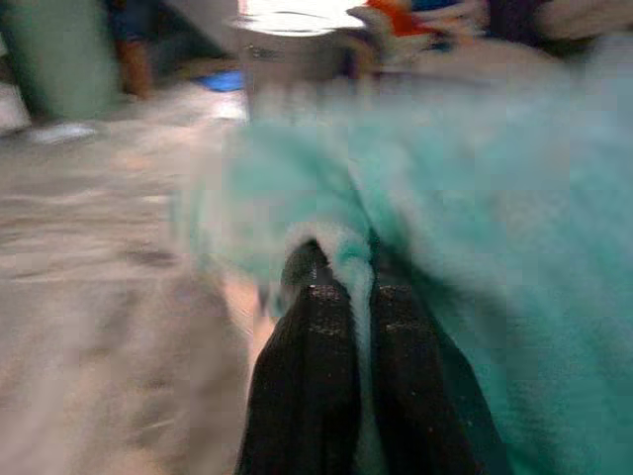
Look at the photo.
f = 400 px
Report the point-to-point distance between the spot at pixel 281,283 and the spot at pixel 54,449. Use millimetres. A rough figure will do. Answer in JSON. -> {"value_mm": 954}
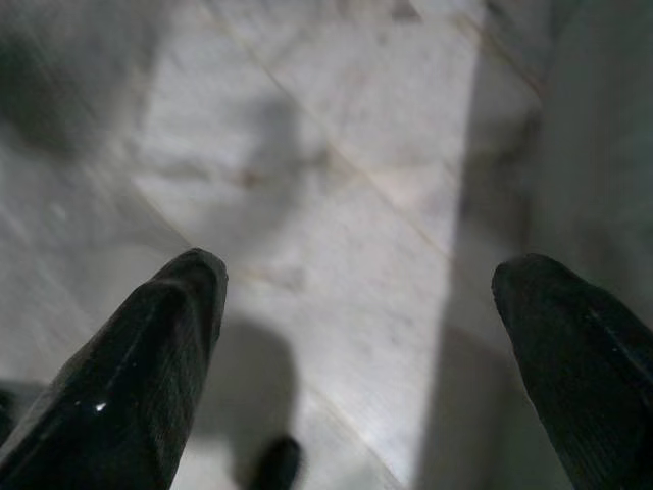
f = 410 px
Report the point-to-point distance between the spot at pixel 301,194 and the spot at pixel 173,38. Use millimetres. A rough figure will do. Answer in JSON. -> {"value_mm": 417}
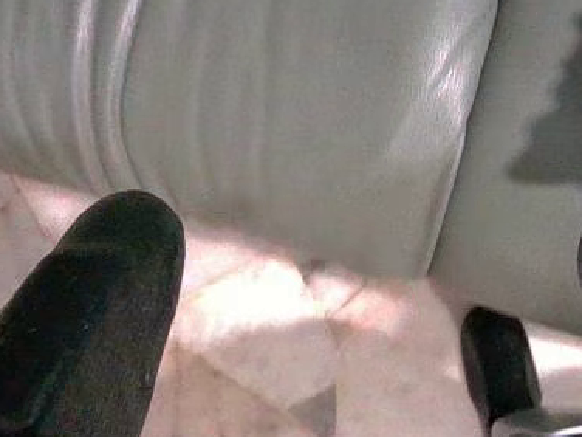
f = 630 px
Report the point-to-point distance between the spot at pixel 344,320 and the spot at pixel 475,168. Use millimetres. A rough figure will do. Answer in JSON. -> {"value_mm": 482}
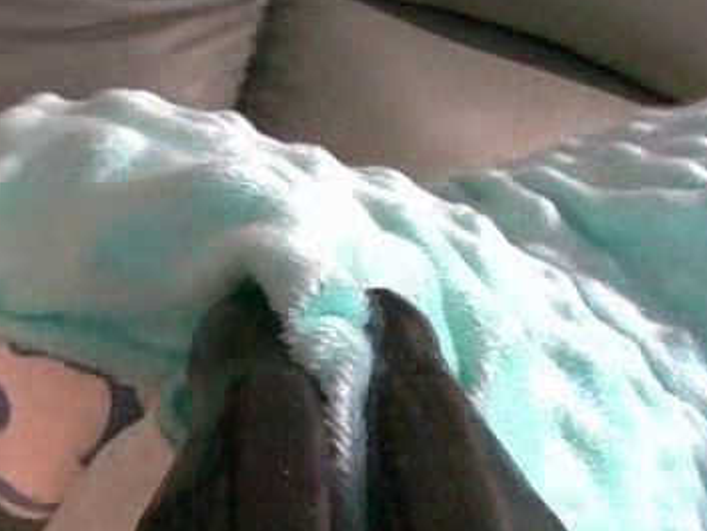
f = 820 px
Report the point-to-point distance between the spot at pixel 623,205 and the spot at pixel 173,53. Use millimetres. A rough figure will do. Answer in JSON. -> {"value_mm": 609}
